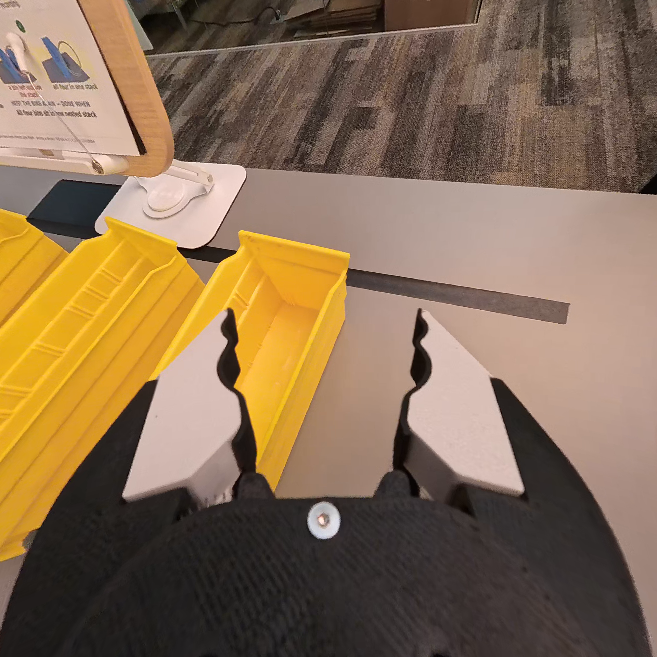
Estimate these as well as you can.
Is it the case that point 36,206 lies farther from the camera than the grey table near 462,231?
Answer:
Yes.
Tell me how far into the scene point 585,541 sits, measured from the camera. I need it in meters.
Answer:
0.05
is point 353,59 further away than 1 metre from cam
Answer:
Yes.
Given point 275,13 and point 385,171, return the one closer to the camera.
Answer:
point 385,171
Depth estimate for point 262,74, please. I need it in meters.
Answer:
2.00
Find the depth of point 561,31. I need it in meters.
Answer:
1.58
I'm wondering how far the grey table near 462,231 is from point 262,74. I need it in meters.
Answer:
2.49
